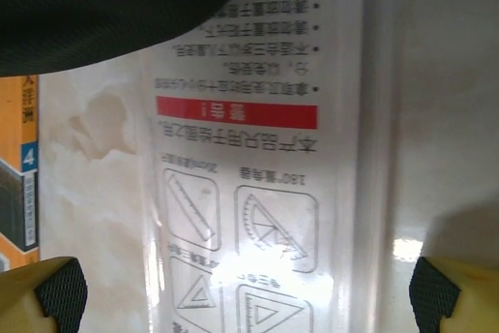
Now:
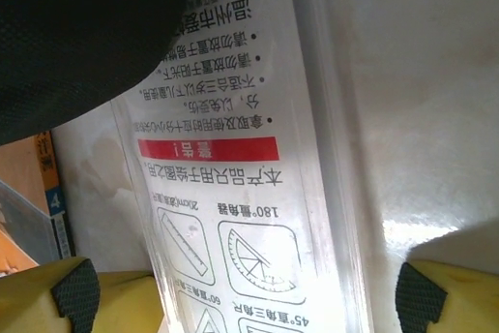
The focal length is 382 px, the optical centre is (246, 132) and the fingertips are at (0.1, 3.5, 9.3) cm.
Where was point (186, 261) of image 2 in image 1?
[188, 226]
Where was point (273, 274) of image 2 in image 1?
[286, 241]
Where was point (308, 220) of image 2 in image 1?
[334, 190]
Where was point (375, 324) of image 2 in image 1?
[381, 299]
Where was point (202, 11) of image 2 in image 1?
out of view
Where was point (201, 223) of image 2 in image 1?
[217, 186]
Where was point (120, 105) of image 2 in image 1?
[139, 61]
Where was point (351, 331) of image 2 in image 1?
[354, 303]
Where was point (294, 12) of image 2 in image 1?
out of view
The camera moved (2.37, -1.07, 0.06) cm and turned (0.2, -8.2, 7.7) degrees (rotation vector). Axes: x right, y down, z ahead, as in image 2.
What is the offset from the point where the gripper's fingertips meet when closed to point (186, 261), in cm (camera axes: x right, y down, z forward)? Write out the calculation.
Match in image 1: (188, 226)
Lens distortion: small
Corrected for the turn = (188, 226) rotated by (-0.2, 8.2, -7.7) degrees = (256, 230)
Parallax in x = 256 - 186 = 70 px
Pixels from centre = 256 - 246 = 10 px
Depth = (focal length · move right - pixels from centre · move ahead) / parallax = (382 · 2.37 - 10 · 0.06) / 70 = (905.34 - 0.6) / 70 = 904.74 / 70 = 12.9 cm
Right of the camera = (x - centre x) · depth / focal length = (186 - 246) · 12.9 / 382 = -2.0 cm
Down from the camera = (y - centre y) · depth / focal length = (261 - 132) · 12.9 / 382 = 4.4 cm
Offset = (right, down, depth) - fingertips = (-2.0, 4.4, 12.9) - (0.1, 3.5, 9.3) = (-2.1, 0.9, 3.6) cm
If I closed now, would that point be between the fingertips? no
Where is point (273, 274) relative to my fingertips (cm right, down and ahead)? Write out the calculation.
Match in image 1: (286, 241)
Lens distortion: small
Corrected for the turn = (286, 241) rotated by (-0.2, 8.2, -7.7) degrees = (357, 235)
Parallax in x = 357 - 273 = 84 px
Pixels from centre = 357 - 246 = 111 px
Depth = (focal length · move right - pixels from centre · move ahead) / parallax = (382 · 2.37 - 111 · 0.06) / 84 = (905.34 - 6.66) / 84 = 898.68 / 84 = 10.7 cm
Right of the camera = (x - centre x) · depth / focal length = (273 - 246) · 10.7 / 382 = 0.8 cm
Down from the camera = (y - centre y) · depth / focal length = (274 - 132) · 10.7 / 382 = 4.0 cm
Offset = (right, down, depth) - fingertips = (0.8, 4.0, 10.7) - (0.1, 3.5, 9.3) = (0.7, 0.5, 1.4) cm
If I closed now, would that point be between the fingertips? maybe
